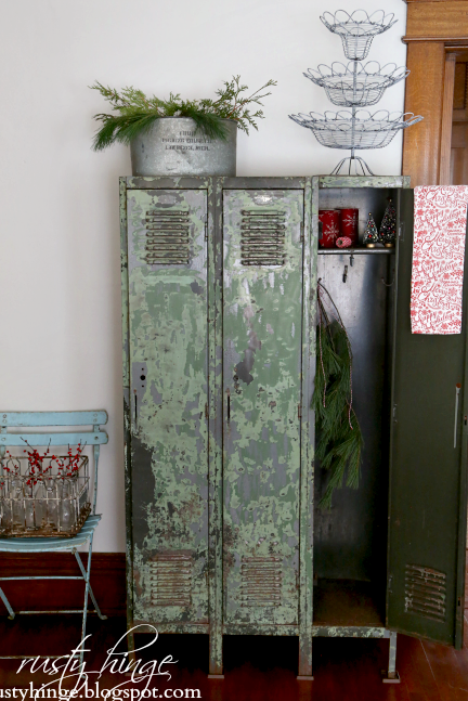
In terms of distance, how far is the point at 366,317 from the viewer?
3.07 metres

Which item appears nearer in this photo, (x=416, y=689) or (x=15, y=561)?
(x=416, y=689)

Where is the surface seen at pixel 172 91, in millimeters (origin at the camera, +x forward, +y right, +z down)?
(3062, -295, -1248)

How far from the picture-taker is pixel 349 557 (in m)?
3.23

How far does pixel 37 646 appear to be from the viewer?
3.02 meters

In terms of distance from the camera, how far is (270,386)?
2.67m

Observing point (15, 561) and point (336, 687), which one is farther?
point (15, 561)

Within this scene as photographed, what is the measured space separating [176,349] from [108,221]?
895 mm

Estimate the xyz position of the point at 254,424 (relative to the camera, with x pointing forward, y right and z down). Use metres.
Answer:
(2.69, 0.08, 0.31)

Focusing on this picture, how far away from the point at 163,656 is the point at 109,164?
235 centimetres

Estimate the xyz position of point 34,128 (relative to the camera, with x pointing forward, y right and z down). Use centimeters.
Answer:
(312, -98, -109)

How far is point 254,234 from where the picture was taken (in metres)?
2.58

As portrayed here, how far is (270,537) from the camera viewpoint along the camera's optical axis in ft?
9.02

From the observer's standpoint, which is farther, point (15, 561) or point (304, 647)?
point (15, 561)

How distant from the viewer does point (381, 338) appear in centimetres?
307

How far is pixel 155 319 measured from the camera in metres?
2.65

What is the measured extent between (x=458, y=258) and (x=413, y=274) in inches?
7.2

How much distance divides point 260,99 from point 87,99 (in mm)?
843

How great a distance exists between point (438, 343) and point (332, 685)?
1.53 m

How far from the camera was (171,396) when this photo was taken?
8.82 feet

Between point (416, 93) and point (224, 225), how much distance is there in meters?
1.22
